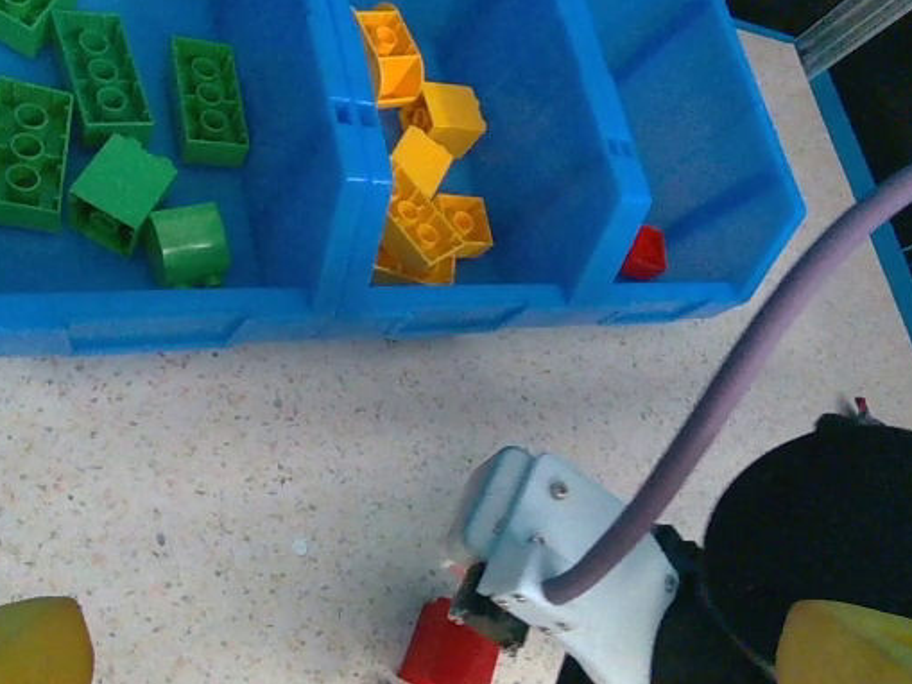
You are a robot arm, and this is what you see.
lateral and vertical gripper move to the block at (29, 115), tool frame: Left 18 cm and up 4 cm.
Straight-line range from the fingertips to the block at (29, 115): 33 cm.
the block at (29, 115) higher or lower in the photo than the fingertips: Higher.
